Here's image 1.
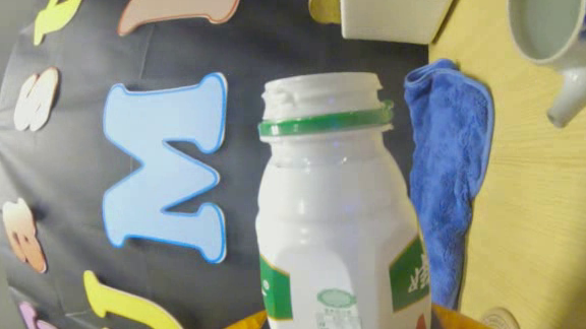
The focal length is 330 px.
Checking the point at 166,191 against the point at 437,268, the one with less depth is the point at 437,268.
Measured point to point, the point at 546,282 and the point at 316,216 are eight inches apart.
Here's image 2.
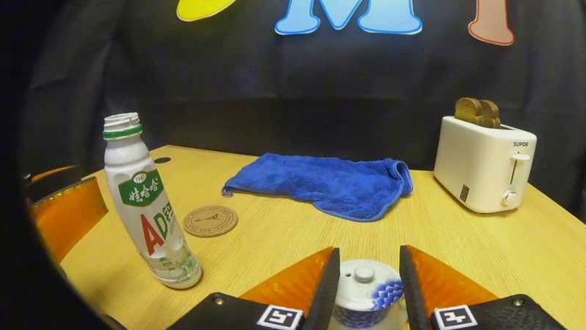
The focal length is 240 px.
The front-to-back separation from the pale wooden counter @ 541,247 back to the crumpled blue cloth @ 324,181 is eleven inches.
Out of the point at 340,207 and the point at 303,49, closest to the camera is the point at 340,207.
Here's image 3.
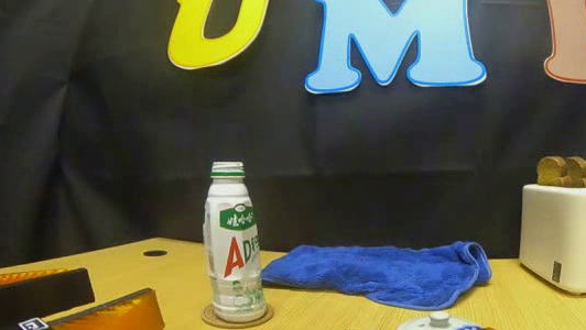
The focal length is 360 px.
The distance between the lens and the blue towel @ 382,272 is nineteen inches.
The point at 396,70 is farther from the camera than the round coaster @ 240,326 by twelve inches.
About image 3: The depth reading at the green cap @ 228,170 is fifteen inches.
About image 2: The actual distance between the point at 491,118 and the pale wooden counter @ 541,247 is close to twelve inches.
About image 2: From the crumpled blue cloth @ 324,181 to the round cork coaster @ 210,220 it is nine inches.
